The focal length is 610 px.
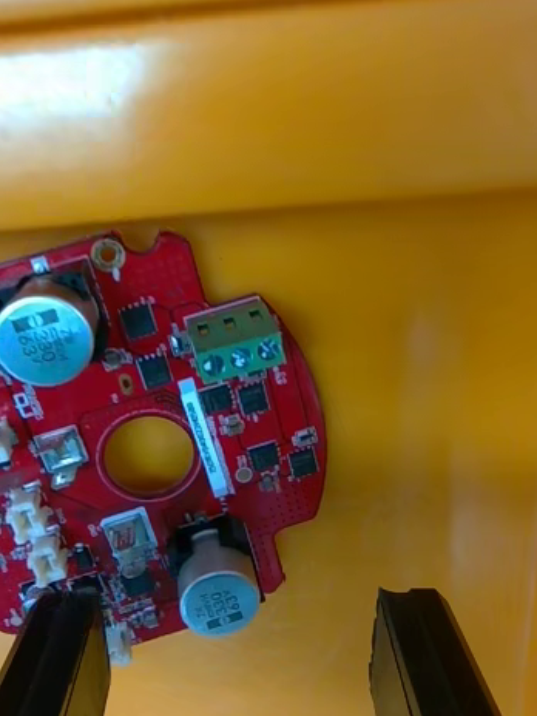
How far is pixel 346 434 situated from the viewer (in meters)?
0.132

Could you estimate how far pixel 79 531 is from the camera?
0.127 m

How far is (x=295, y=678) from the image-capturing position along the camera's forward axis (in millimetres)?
160

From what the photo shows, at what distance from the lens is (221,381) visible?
12.2 cm

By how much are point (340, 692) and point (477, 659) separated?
36mm

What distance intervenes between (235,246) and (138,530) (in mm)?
62

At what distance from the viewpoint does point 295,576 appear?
0.481 feet

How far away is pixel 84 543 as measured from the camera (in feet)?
0.420

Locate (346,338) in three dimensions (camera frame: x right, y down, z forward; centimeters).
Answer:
(1.6, -0.4, 12.3)

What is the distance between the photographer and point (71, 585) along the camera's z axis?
0.130 metres

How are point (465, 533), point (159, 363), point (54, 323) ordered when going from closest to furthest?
point (54, 323) → point (159, 363) → point (465, 533)

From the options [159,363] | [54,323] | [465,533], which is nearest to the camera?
[54,323]

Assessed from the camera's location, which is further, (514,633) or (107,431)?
(514,633)

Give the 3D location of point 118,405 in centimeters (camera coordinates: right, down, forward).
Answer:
(-3.0, 0.9, 11.9)

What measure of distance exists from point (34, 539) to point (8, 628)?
2.6cm

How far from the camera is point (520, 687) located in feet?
0.532

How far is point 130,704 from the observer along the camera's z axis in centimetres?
16.1

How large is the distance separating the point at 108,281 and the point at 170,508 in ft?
0.167

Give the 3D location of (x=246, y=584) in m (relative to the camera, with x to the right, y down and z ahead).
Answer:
(-0.004, 0.044, 0.120)

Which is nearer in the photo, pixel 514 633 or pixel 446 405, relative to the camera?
pixel 446 405

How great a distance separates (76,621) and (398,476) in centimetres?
7.4

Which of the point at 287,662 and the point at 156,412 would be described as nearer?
the point at 156,412

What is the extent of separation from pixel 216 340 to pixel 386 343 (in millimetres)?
37
